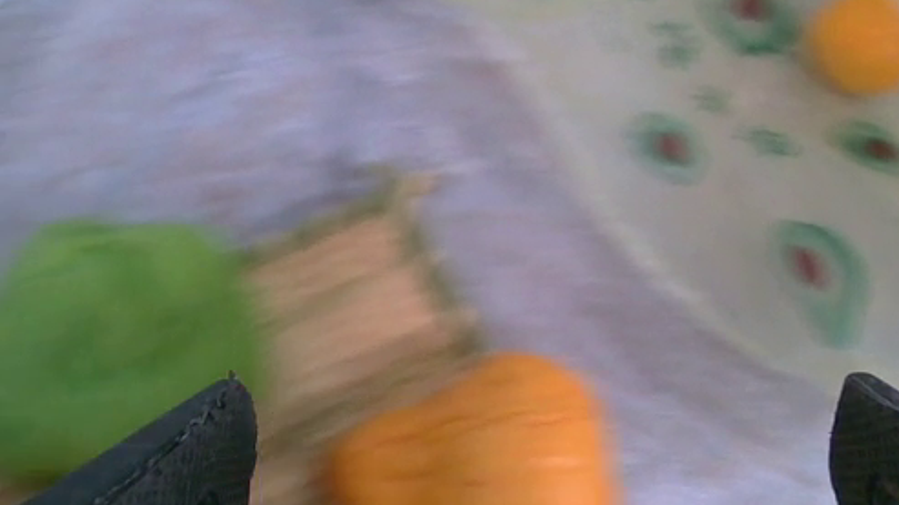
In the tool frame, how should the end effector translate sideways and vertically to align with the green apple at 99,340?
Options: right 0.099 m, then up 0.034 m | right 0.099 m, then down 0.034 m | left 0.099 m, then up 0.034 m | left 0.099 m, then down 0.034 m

left 0.099 m, then down 0.034 m

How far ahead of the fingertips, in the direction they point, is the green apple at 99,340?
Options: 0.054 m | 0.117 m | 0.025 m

0.054 m

